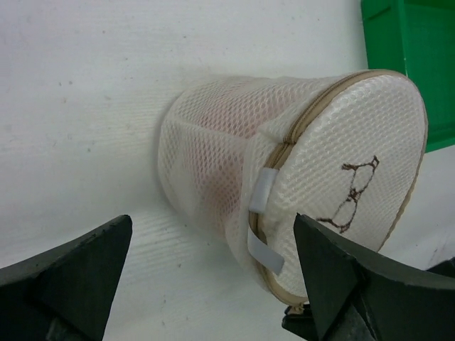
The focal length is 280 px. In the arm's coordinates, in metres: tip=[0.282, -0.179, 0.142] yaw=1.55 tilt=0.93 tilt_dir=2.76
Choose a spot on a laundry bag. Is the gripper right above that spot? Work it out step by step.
Laundry bag: at (257, 152)
Spot straight below the gripper: (162, 199)
Gap right in the image ≈ 0.024 m
Gap up in the image ≈ 0.037 m
Image right, in the arm's axes = (cos(yaw), sin(yaw)) = (cos(1.55), sin(1.55)) = (0.021, 1.000)
Image up, in the arm's axes = (-sin(yaw), cos(yaw)) = (-1.000, 0.021)
Move = gap right × image right + gap up × image up = 0.024 × (0.021, 1.000) + 0.037 × (-1.000, 0.021) = (-0.036, 0.025) m
Goal = tip + move = (0.282, -0.179) + (-0.036, 0.025) = (0.246, -0.154) m
Distance to move = √((-0.036)² + 0.025²) = 0.044 m
Lined up (within 0.02 m)? 0.044 ≥ 0.02, so no
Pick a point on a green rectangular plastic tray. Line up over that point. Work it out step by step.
Green rectangular plastic tray: at (397, 30)
Spot straight below the gripper: (162, 199)
Gap right in the image ≈ 0.283 m
Gap up in the image ≈ 0.211 m
Image right, in the arm's axes = (cos(yaw), sin(yaw)) = (cos(1.55), sin(1.55)) = (0.021, 1.000)
Image up, in the arm's axes = (-sin(yaw), cos(yaw)) = (-1.000, 0.021)
Move = gap right × image right + gap up × image up = 0.283 × (0.021, 1.000) + 0.211 × (-1.000, 0.021) = (-0.205, 0.287) m
Goal = tip + move = (0.282, -0.179) + (-0.205, 0.287) = (0.077, 0.108) m
Distance to move = √((-0.205)² + 0.287²) = 0.353 m
Lined up to begin with (within 0.02 m)? 0.353 ≥ 0.02, so no
